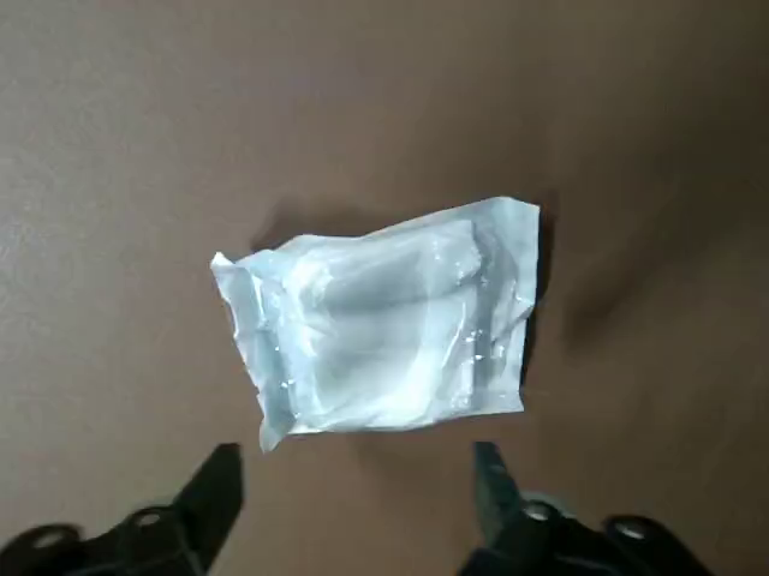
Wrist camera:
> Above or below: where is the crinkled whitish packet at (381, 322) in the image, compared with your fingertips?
The crinkled whitish packet at (381, 322) appears above the fingertips in the image.
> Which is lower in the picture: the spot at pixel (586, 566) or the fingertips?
In the picture, the spot at pixel (586, 566) appears lower than the fingertips.
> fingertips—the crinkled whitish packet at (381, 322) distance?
I estimate 5 cm.
